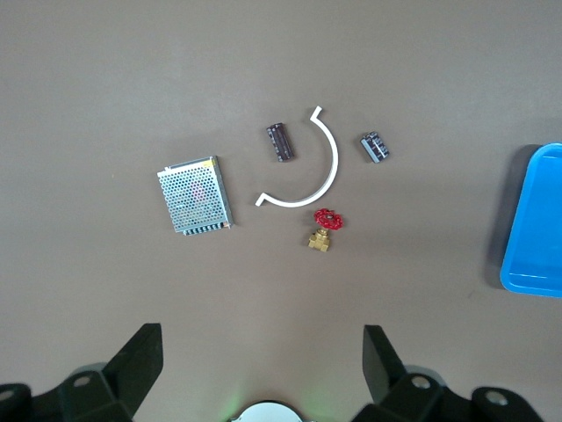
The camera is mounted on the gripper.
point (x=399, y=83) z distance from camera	56.4 cm
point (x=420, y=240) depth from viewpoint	62.3 cm
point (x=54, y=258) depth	67.0 cm
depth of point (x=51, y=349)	71.9 cm
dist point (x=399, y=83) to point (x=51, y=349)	86.7 cm
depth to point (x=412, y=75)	55.9 cm
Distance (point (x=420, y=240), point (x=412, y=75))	28.7 cm
